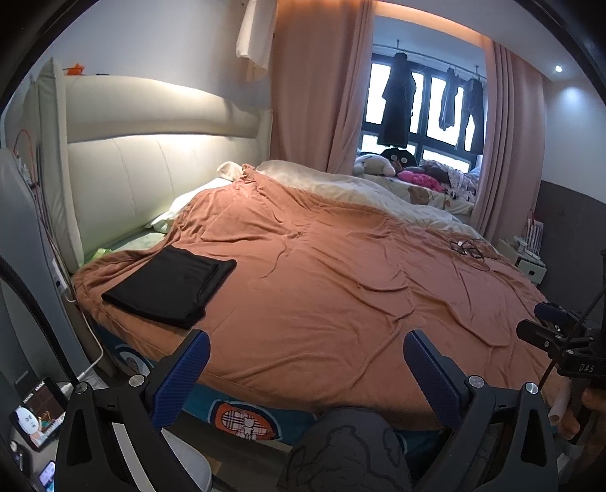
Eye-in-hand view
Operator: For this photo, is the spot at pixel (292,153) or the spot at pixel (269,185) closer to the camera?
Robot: the spot at pixel (269,185)
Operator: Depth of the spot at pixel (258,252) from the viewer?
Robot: 0.69 meters or so.
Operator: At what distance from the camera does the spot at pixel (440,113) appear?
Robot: Close to 1.65 meters.
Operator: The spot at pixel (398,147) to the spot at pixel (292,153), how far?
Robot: I'd say 1.12 meters.
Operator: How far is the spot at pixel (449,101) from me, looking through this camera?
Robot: The camera is 1.49 meters from the spot at pixel (449,101).
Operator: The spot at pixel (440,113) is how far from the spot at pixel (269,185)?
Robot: Roughly 1.94 meters.
